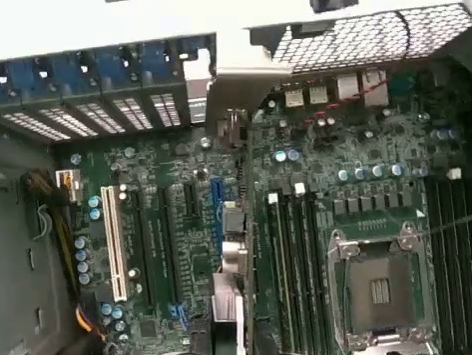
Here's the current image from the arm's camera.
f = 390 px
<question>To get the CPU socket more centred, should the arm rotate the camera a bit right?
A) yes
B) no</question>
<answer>A</answer>
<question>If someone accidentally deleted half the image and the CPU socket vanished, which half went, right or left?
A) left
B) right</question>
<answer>B</answer>
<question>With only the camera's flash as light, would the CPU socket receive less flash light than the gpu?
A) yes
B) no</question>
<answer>A</answer>
